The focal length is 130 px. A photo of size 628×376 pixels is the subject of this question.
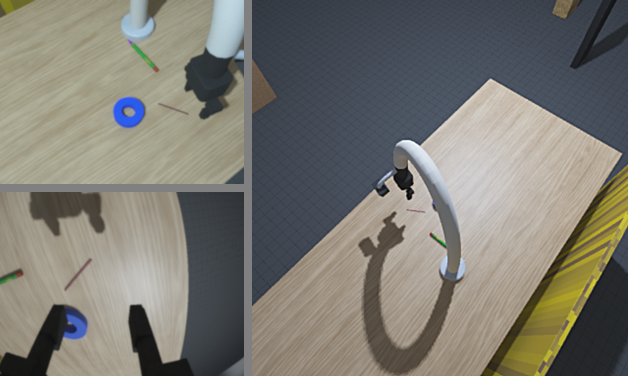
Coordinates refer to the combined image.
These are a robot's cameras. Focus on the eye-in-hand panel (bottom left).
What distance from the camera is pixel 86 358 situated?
31.5 cm

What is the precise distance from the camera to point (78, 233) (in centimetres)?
17.6

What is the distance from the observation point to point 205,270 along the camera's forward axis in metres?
0.98

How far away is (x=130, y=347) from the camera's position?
0.30 meters

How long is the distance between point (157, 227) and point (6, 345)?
1.836 ft

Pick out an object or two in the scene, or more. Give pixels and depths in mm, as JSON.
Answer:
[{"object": "pen", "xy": [7, 279], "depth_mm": 184}]

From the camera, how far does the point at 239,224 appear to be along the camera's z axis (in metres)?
0.82

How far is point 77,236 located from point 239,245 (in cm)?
148.5

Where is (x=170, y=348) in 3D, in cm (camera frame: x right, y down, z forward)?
(13.8, 18.2, 32.6)

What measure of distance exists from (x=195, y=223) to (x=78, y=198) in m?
0.94

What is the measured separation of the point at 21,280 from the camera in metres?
0.20

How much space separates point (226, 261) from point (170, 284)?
3.890 feet

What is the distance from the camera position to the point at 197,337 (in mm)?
1405

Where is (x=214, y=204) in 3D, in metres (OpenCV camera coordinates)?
(0.766, -0.593, 0.733)

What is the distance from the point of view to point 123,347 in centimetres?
29.9
